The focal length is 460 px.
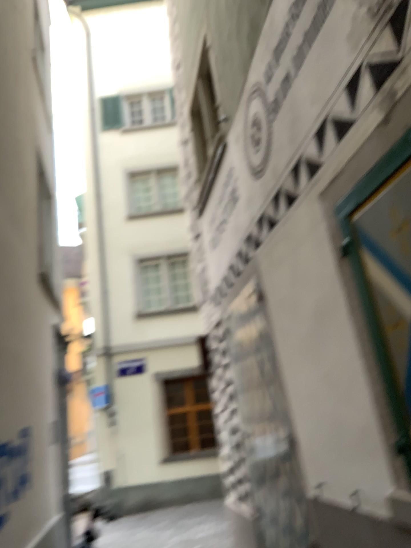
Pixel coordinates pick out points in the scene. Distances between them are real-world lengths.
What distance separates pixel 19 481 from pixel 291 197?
3.14 m

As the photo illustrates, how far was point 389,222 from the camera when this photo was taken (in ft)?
6.88

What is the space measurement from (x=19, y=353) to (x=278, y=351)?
7.83 ft

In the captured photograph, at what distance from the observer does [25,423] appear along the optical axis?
4.24 meters

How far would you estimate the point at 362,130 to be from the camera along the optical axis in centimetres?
224

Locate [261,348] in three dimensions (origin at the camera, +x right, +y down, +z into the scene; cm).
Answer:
(47, 66, 399)

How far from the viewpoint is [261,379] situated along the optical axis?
408 cm

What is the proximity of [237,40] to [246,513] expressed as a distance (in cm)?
450

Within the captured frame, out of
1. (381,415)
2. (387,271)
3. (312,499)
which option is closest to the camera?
(387,271)

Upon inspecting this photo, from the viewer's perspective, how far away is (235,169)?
4316 millimetres

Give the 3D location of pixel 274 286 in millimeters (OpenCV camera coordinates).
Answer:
(527, 112, 3613)

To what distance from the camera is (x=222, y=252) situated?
487cm

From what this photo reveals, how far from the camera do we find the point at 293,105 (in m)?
2.94

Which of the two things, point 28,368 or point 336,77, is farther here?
point 28,368

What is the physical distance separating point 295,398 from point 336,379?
691 mm

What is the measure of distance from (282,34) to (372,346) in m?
2.04

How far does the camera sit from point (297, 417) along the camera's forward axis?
11.0 feet

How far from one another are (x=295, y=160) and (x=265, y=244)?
3.01ft

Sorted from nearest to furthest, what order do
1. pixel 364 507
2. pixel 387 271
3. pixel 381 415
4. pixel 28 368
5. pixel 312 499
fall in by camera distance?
pixel 387 271, pixel 381 415, pixel 364 507, pixel 312 499, pixel 28 368

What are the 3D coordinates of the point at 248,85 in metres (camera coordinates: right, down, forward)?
(0.34, -1.50, 3.73)

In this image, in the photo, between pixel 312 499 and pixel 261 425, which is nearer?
pixel 312 499

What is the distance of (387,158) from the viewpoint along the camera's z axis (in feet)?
6.81
